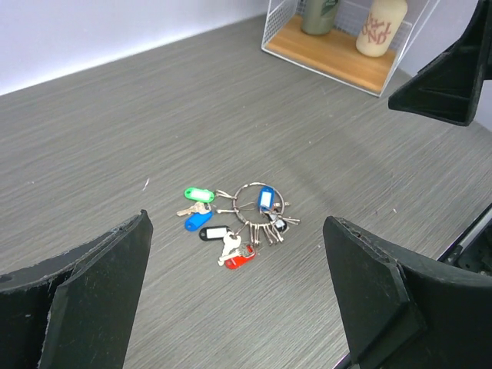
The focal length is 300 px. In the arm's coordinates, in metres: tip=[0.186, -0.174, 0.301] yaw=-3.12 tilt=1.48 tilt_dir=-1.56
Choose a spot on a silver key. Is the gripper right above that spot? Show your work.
Silver key: pixel (201, 207)
Where the gripper would land: (222, 328)
Error right in the picture ≈ -0.039 m
Error up in the picture ≈ 0.173 m
Picture right, in the arm's axes = (cos(yaw), sin(yaw)) = (cos(-3.12), sin(-3.12)) = (-1.000, -0.022)
Picture up, in the arm's axes = (-sin(yaw), cos(yaw)) = (0.022, -1.000)
Move = error right * picture right + error up * picture up = -0.039 * (-1.000, -0.022) + 0.173 * (0.022, -1.000) = (0.043, -0.172) m
Target = tip + move = (0.186, -0.174) + (0.043, -0.172) = (0.229, -0.346) m
Length of the move = sqrt(0.043^2 + (-0.172)^2) = 0.177 m
Lined up (within 0.02 m)? 0.177 >= 0.02, so no
